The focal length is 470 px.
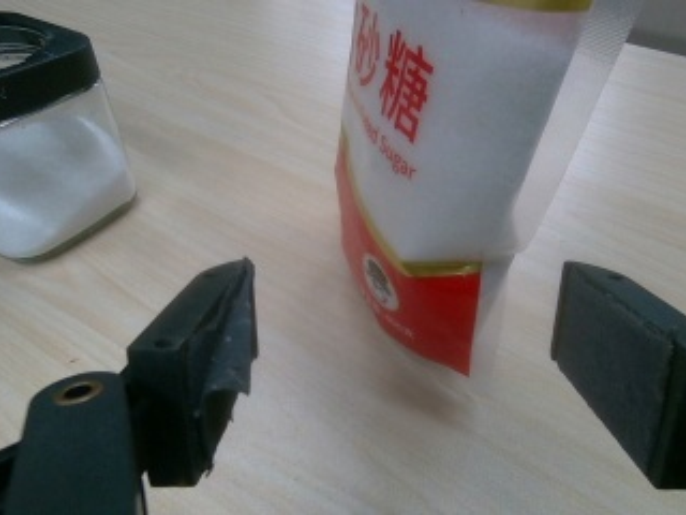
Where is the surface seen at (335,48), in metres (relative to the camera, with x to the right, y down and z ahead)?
(-0.006, -0.190, 0.422)

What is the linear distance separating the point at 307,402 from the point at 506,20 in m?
0.138

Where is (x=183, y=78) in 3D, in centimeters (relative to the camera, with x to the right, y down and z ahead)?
(-12.8, -14.4, 37.7)

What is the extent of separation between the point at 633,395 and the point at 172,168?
27.3 centimetres

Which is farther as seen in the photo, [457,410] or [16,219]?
[16,219]

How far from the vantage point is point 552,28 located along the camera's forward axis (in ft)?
0.285

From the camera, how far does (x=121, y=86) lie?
367mm

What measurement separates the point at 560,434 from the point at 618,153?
0.694ft

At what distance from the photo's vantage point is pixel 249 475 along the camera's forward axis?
154 mm

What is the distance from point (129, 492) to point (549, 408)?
0.160 metres

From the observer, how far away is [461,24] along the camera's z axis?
3.79 inches

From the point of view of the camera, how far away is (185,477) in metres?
0.066

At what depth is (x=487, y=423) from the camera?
0.164 m

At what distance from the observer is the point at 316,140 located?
1.010 ft

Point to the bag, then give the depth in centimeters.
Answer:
(464, 162), 11.3 centimeters

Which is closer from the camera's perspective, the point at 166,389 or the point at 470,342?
the point at 166,389

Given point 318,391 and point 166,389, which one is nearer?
point 166,389

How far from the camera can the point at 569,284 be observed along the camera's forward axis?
0.309 ft
